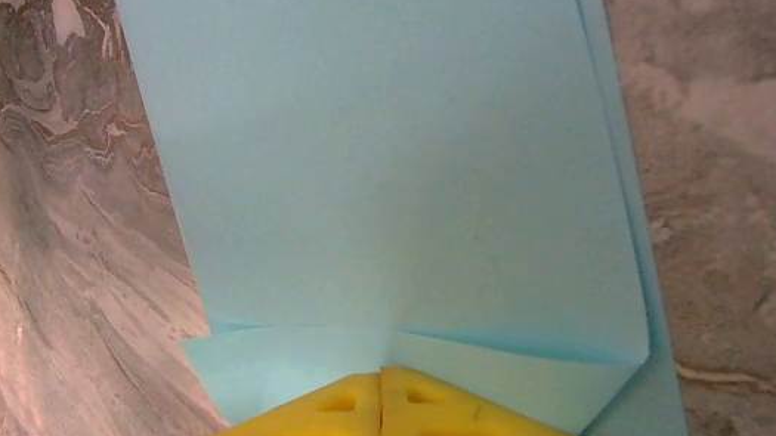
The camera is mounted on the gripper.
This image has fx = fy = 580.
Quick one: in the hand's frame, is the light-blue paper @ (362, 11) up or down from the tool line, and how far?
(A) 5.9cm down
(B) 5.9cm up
(B)

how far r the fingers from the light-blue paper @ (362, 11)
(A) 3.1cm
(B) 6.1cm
(B)

